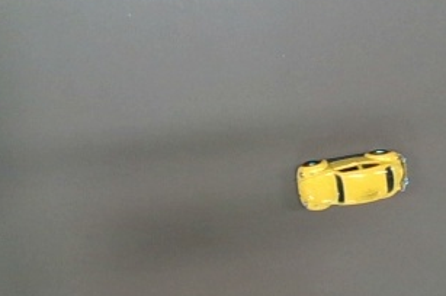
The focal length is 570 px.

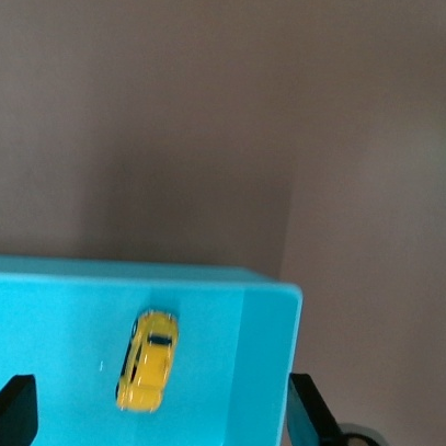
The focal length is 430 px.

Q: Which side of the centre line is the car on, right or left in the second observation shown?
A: Left
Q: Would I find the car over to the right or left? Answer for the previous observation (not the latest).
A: Right
